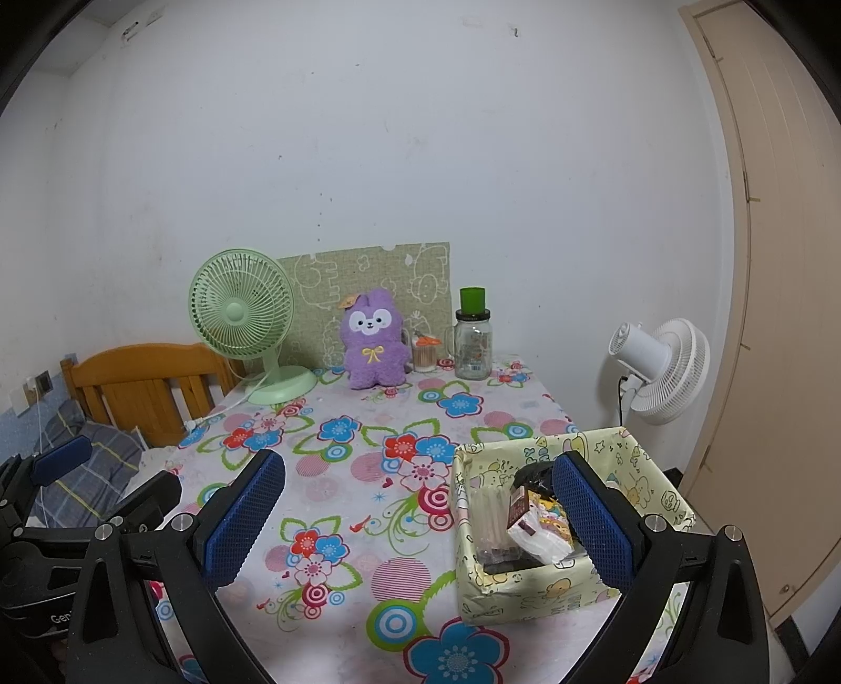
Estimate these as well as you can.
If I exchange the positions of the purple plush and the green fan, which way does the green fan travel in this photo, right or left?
right
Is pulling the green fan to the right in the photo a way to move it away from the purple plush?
no
